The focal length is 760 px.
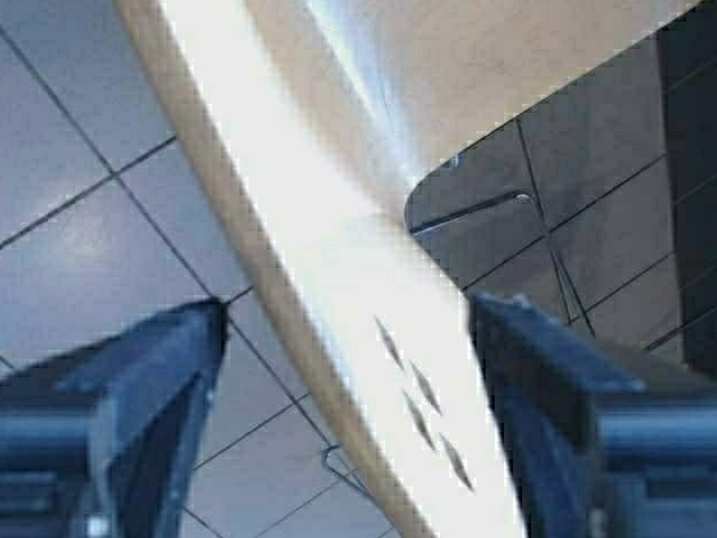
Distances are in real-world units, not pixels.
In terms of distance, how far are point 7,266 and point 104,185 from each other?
0.537 ft

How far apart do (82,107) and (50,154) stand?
7.2 centimetres

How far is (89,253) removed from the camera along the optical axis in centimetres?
102.4

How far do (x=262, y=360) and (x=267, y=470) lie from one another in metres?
0.269

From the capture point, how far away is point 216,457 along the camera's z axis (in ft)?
4.379

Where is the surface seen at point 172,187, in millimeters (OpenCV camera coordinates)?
(-249, -109, 1018)

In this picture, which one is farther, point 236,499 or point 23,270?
point 236,499

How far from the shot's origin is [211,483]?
4.465 feet

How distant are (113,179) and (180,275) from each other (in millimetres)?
177

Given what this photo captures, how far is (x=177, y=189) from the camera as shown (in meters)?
1.023

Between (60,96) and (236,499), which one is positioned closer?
(60,96)

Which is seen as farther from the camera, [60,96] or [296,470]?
[296,470]

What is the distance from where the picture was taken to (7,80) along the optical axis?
0.869m

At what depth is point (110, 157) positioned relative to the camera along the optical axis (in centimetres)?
96.5

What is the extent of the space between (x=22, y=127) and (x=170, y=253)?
26.2 cm

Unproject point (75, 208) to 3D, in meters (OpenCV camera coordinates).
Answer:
(-0.366, -0.079, 0.983)

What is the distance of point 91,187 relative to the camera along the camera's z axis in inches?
38.53

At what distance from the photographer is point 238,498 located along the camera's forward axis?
141.1 centimetres

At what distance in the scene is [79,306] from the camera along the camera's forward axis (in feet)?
3.470

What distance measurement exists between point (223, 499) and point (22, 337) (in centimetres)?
53.0

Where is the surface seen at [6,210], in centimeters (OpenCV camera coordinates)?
(-43.8, -7.3, 94.3)
